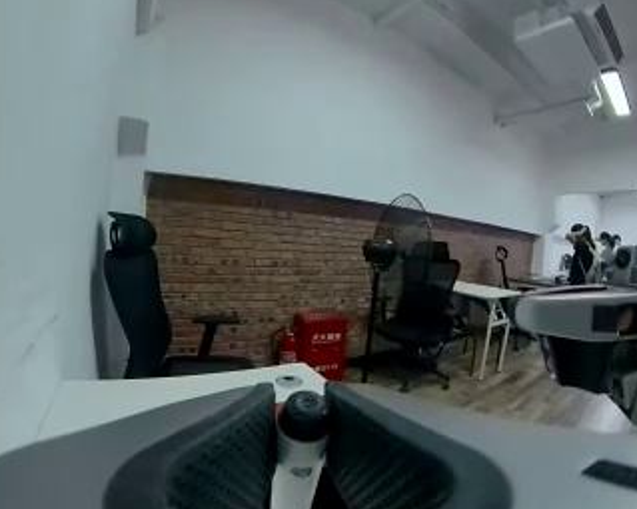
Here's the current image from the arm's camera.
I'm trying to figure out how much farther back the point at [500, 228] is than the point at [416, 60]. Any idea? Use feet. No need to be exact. The extra depth of the point at [500, 228] over the point at [416, 60] is 4 feet.
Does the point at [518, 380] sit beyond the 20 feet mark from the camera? Nope
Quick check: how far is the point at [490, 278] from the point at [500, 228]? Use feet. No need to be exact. The segment joining the point at [490, 278] and the point at [500, 228] has a length of 2 feet.
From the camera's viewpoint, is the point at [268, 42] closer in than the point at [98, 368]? Nope
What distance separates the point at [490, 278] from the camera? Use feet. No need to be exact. The point at [490, 278] is at a depth of 12 feet.
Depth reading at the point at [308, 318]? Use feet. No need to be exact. The scene depth at the point at [308, 318] is 7 feet.
